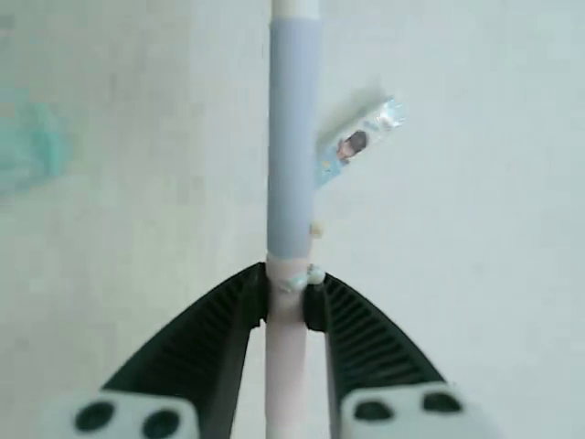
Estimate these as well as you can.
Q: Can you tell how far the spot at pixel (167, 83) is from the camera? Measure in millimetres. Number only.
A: 201
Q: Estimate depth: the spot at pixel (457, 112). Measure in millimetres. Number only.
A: 239
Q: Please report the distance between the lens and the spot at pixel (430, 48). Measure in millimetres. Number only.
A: 227
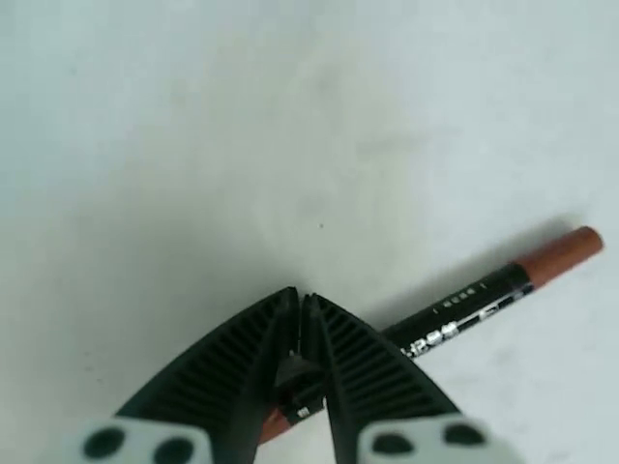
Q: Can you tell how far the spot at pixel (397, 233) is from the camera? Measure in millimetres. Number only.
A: 146
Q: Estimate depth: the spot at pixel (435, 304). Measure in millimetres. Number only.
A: 146
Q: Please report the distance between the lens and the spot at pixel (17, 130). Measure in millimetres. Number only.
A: 125
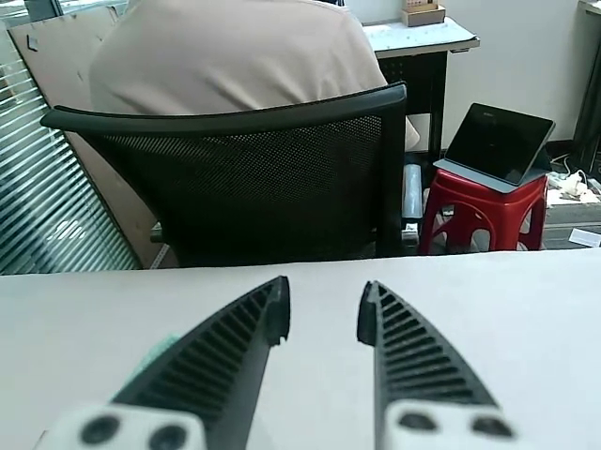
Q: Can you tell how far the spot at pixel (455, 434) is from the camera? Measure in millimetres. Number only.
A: 74
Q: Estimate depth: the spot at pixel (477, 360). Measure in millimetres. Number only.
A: 332
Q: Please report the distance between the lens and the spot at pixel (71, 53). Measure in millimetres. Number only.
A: 1097
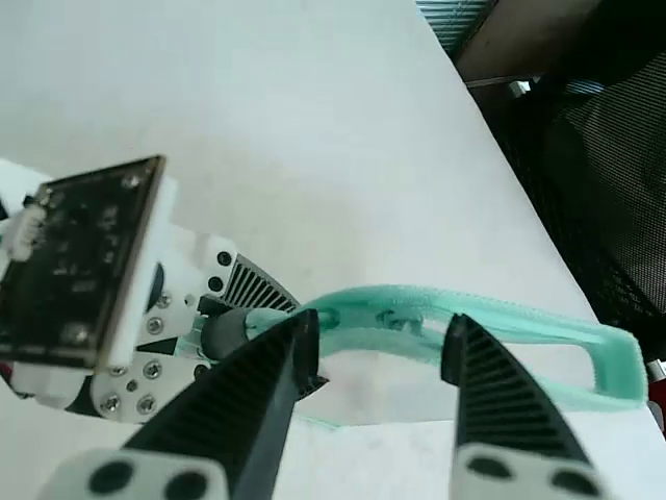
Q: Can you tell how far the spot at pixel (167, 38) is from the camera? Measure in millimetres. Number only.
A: 389
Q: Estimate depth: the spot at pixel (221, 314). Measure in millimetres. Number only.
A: 196
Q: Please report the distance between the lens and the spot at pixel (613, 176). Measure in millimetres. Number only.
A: 575
